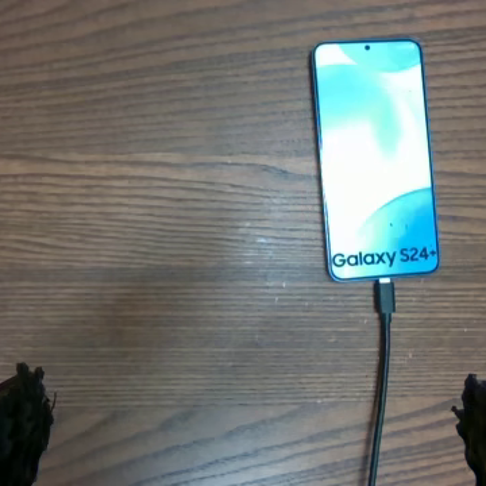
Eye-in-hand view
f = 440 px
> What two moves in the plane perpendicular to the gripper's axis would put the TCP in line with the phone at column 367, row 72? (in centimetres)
It's 7.3 cm right and 4.7 cm up in the gripper's frame.
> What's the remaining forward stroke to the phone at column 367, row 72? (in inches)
Roughly 9.4 in.
